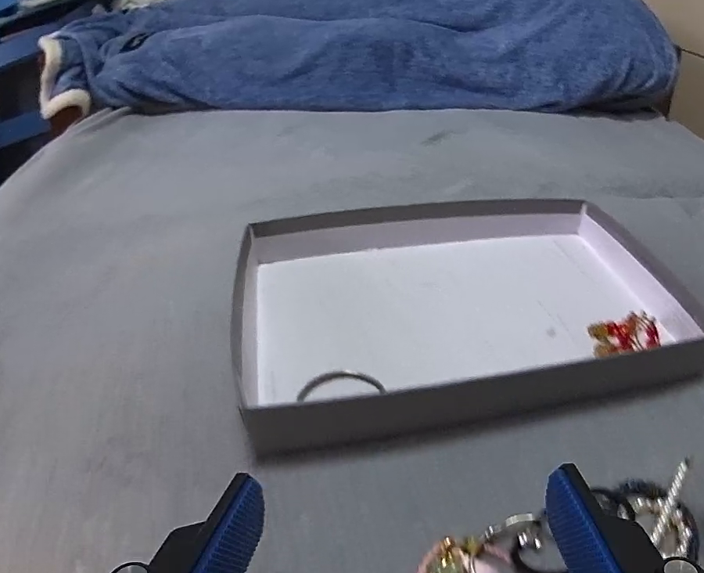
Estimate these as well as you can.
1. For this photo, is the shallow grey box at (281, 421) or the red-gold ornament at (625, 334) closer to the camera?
The shallow grey box is closer to the camera.
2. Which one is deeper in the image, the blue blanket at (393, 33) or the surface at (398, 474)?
I'd go with the blue blanket at (393, 33).
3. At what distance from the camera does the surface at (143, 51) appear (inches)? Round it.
Depth: 34 in.
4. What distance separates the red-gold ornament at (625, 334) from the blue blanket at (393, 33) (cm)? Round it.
Around 83 cm.
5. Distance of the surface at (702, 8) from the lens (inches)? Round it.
It's about 46 in away.
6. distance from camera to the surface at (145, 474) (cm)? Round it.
I'd say 22 cm.
